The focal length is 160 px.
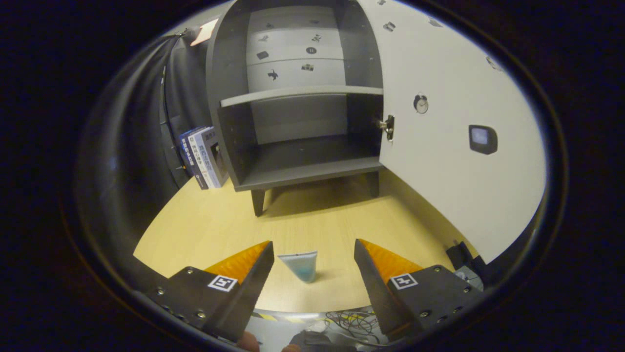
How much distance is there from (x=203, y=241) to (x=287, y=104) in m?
0.566

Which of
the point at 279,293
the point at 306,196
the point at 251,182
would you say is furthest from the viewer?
the point at 306,196

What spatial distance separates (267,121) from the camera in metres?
0.527

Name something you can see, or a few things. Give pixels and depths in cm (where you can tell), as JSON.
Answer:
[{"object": "pale wooden table", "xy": [205, 224], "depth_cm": 36.8}, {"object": "cabinet", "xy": [298, 113], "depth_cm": 53.6}, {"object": "door", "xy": [449, 132]}, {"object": "small blue tube", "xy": [302, 266]}]

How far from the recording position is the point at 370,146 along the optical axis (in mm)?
472

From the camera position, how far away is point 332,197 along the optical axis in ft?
1.496

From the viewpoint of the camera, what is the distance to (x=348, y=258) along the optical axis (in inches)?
11.09

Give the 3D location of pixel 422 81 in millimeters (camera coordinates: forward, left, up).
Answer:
(163, -170, 186)

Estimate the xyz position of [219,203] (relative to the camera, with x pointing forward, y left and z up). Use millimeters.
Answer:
(450, 315, -77)

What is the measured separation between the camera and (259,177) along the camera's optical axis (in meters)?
0.354

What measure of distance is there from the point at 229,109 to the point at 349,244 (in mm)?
434

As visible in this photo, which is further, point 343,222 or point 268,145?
point 268,145

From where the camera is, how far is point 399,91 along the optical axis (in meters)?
0.227

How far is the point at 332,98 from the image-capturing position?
1.724ft

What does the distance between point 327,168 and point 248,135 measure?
27.8 cm

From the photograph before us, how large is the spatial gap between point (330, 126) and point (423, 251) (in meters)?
0.572

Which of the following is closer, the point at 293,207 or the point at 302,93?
the point at 302,93

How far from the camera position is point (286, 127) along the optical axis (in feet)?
1.835
